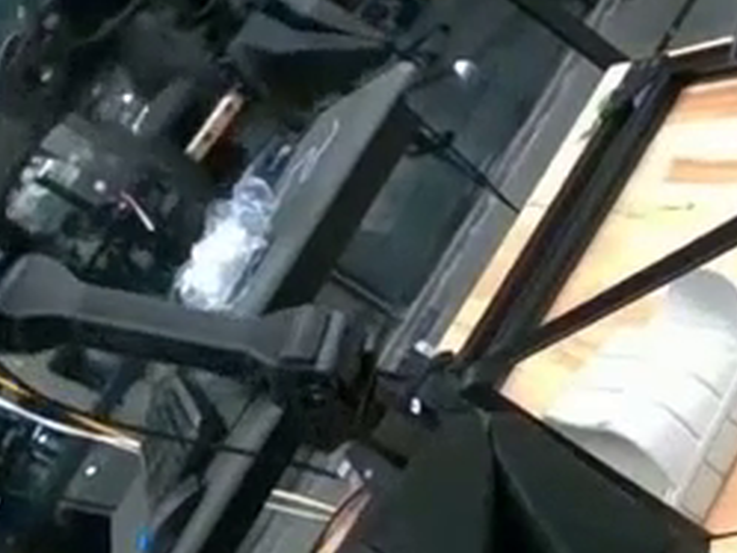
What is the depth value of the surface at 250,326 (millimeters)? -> 749 mm
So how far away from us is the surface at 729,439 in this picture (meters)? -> 0.478 m
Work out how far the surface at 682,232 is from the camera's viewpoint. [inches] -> 26.0 in
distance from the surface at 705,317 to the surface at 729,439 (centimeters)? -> 7.9 cm
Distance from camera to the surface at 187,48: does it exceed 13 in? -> yes
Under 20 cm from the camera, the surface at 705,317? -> no
